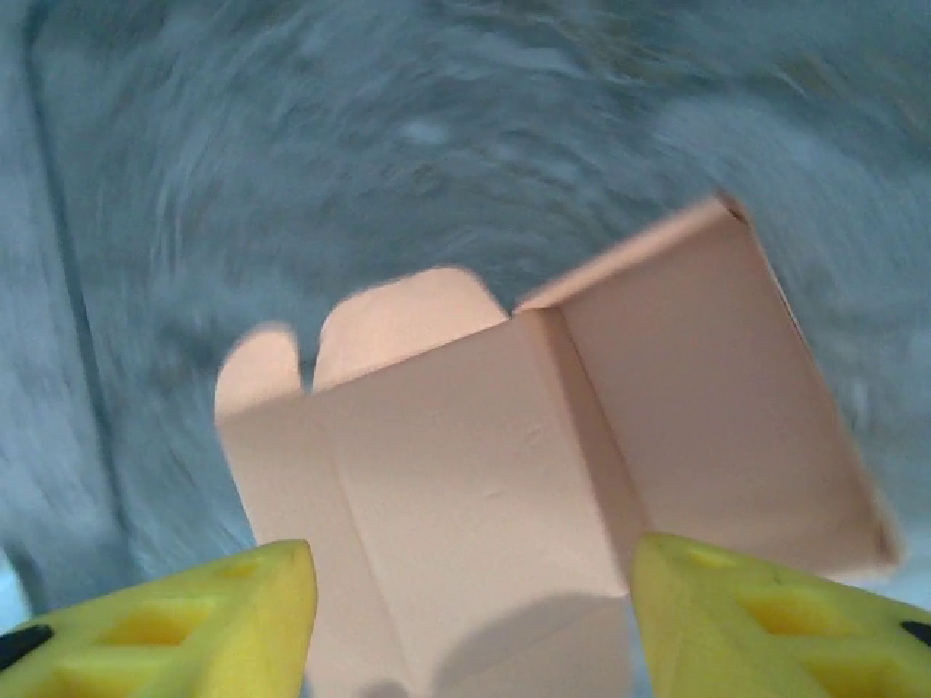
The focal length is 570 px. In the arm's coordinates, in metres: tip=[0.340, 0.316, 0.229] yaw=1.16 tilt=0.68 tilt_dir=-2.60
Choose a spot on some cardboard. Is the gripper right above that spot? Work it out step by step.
Cardboard: pixel (473, 466)
Where the gripper would land: (713, 395)
Offset right in the picture ≈ -0.088 m
Offset up in the picture ≈ -0.028 m
Picture right, in the arm's axes = (cos(yaw), sin(yaw)) = (cos(1.16), sin(1.16)) = (0.399, 0.917)
Picture up, in the arm's axes = (-sin(yaw), cos(yaw)) = (-0.917, 0.399)
Move = offset right × picture right + offset up × picture up = -0.088 × (0.399, 0.917) + (-0.028) × (-0.917, 0.399) = (-0.009, -0.092) m
Target = tip + move = (0.340, 0.316) + (-0.009, -0.092) = (0.331, 0.224) m
Distance to move = √((-0.009)² + (-0.092)²) = 0.092 m
Lined up (within 0.02 m)? 0.092 ≥ 0.02, so no
